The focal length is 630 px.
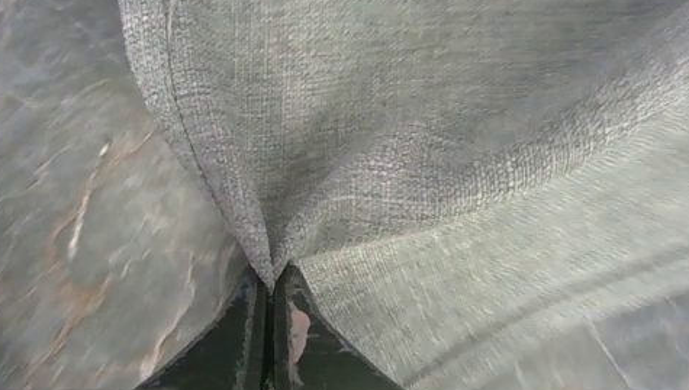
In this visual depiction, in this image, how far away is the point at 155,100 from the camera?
0.15 metres

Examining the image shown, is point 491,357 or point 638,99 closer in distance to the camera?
point 638,99

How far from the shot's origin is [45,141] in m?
0.15

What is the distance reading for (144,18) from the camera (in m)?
0.14

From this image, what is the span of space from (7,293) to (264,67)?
94 millimetres

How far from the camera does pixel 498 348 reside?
18.0 cm

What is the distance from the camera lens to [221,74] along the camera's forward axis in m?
0.15

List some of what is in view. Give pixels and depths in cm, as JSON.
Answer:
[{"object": "napkin", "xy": [525, 71], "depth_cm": 16.1}]

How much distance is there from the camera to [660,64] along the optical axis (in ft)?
0.51

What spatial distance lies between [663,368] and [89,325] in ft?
0.53

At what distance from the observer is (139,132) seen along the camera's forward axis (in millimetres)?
157

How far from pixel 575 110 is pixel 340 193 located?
2.38 inches

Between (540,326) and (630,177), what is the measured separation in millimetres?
46

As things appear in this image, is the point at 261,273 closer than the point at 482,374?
Yes

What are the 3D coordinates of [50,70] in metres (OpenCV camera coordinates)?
(-0.074, -0.031, 0.151)

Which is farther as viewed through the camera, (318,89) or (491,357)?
(491,357)

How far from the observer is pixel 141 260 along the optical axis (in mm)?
165

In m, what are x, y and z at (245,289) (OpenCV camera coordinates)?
(-0.020, 0.019, 0.124)
